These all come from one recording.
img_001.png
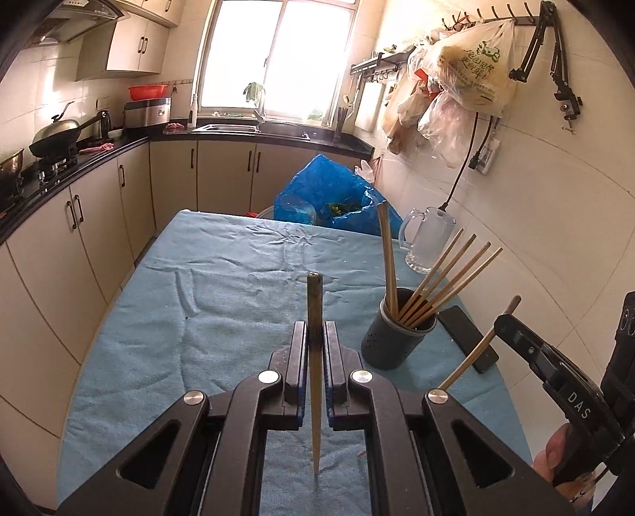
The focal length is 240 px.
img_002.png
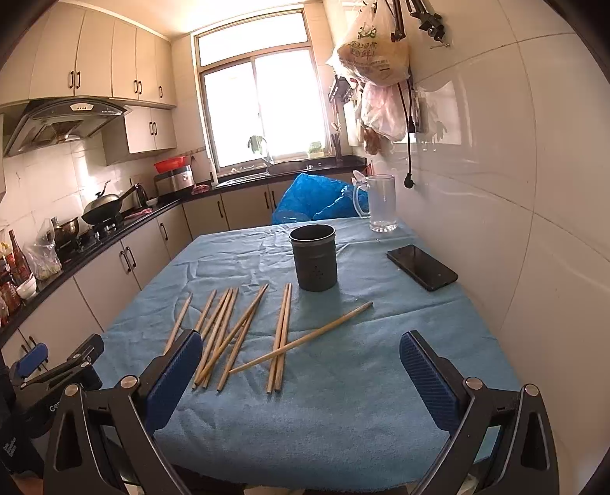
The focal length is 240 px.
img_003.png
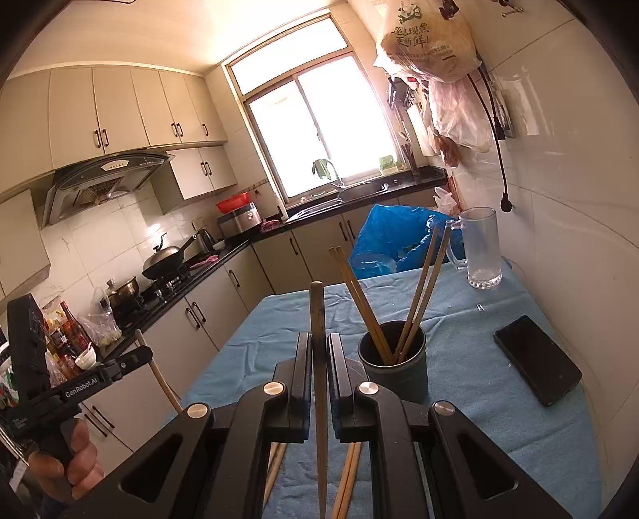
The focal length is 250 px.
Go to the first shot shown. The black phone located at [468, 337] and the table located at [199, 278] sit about 53 centimetres from each other.
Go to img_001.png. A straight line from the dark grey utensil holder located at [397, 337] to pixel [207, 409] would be 27 centimetres long.
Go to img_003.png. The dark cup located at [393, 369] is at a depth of 23 centimetres.
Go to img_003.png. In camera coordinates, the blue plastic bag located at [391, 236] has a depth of 83 centimetres.
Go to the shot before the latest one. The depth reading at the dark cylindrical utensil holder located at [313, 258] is 40 centimetres.
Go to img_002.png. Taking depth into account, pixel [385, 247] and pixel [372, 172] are 103 centimetres apart.
